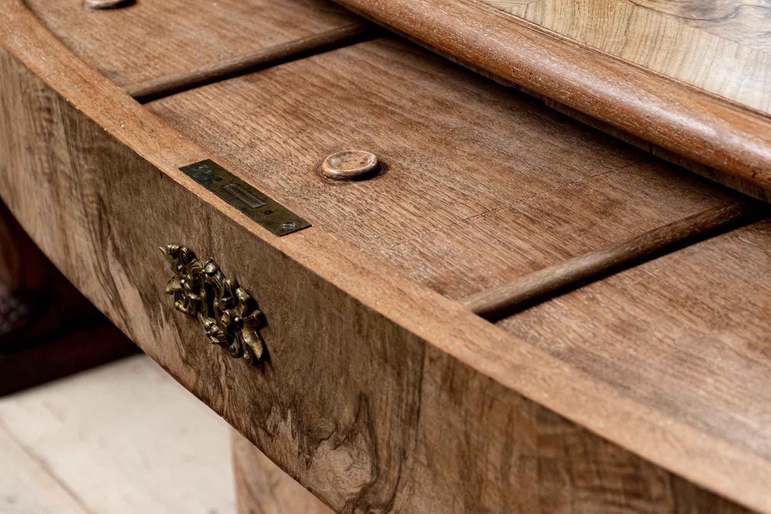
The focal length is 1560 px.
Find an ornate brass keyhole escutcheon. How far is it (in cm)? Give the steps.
Location: (214, 303)
Endpoints: (165, 248), (260, 359)
Apparent size = sqrt((260 - 165)^2 + (359 - 248)^2) = 146 px
Real size ≈ 6.6 cm
Depth = focal length * real size / apparent size = 1560 * 6.6 / 146 = 70.5 cm
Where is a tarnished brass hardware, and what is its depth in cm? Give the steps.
Location: (244, 198)
Endpoints: (187, 165), (301, 228)
Apparent size = sqrt((301 - 187)^2 + (228 - 165)^2) = 130 px
Real size ≈ 5.7 cm
Depth = focal length * real size / apparent size = 1560 * 5.7 / 130 = 68.4 cm
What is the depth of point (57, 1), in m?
0.91
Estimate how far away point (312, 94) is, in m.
0.79
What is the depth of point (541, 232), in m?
0.67
